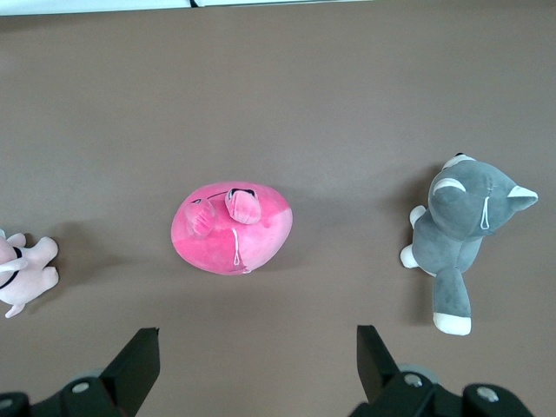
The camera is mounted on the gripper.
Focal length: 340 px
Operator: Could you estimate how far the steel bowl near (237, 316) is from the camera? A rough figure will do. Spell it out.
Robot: not visible
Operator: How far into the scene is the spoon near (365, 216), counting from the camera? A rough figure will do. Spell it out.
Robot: can't see any spoon
Operator: Point to a pink toy.
Robot: (233, 228)
